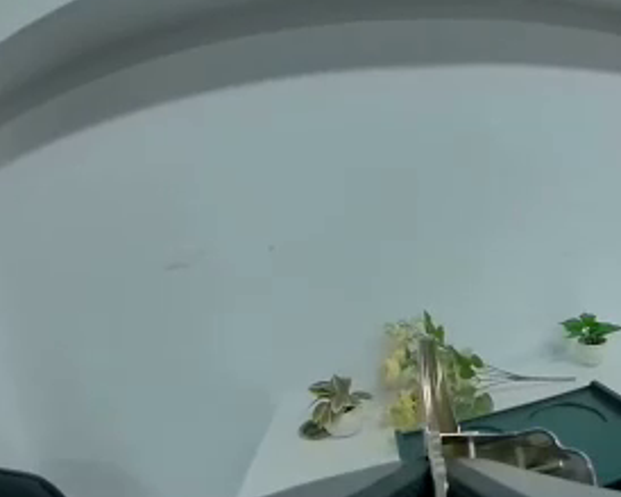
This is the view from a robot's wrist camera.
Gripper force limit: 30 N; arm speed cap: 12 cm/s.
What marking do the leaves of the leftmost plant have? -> Dark green with paler markings
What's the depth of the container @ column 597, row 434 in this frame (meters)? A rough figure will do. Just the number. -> 0.21
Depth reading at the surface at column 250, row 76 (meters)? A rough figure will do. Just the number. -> 0.59
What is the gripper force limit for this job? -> 30 N
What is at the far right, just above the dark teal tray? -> A small green potted plant
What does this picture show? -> A wide-angle view of a pale wall above a white surface holding potted plants, a leafy spray with stems, a dark teal tray and a shiny metallic object.
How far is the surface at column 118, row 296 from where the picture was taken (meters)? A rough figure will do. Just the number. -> 0.64
